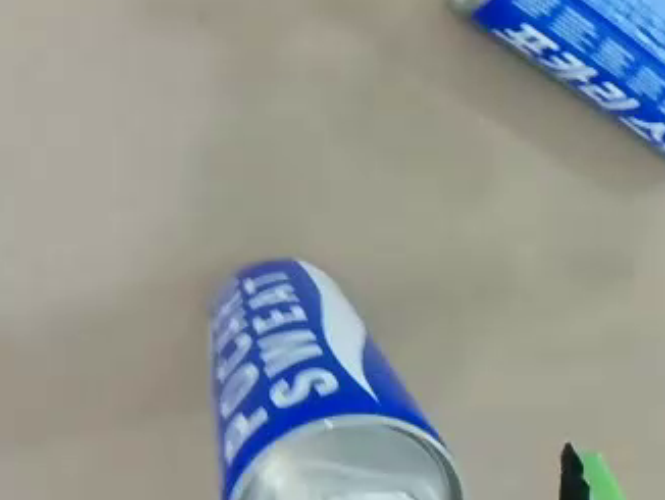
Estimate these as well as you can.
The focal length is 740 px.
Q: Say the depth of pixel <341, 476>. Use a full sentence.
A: From the lens, pixel <341, 476> is about 5.7 in away.
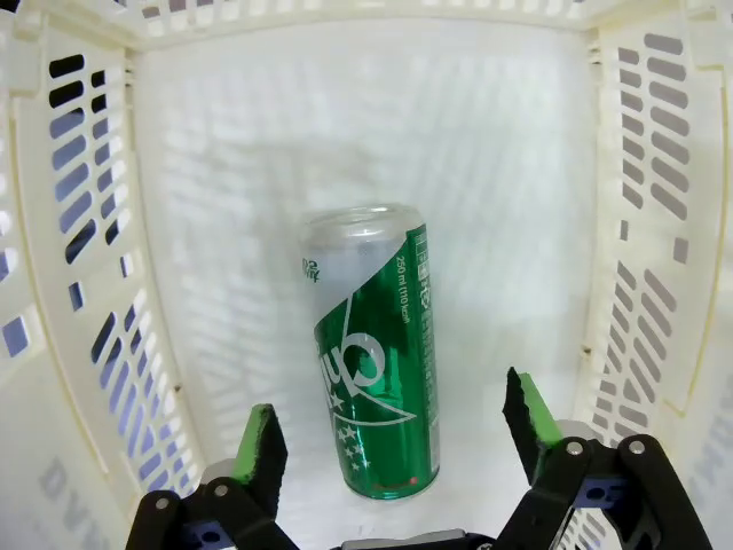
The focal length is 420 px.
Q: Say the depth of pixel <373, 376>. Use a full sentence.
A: From the lens, pixel <373, 376> is about 6.5 in away.
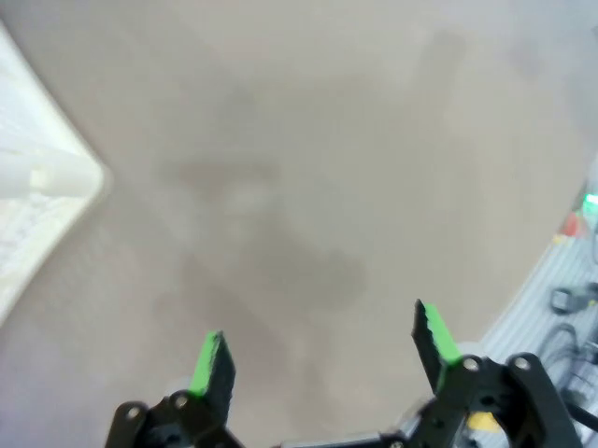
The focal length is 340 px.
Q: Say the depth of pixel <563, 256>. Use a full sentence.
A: From the lens, pixel <563, 256> is about 19.8 in away.
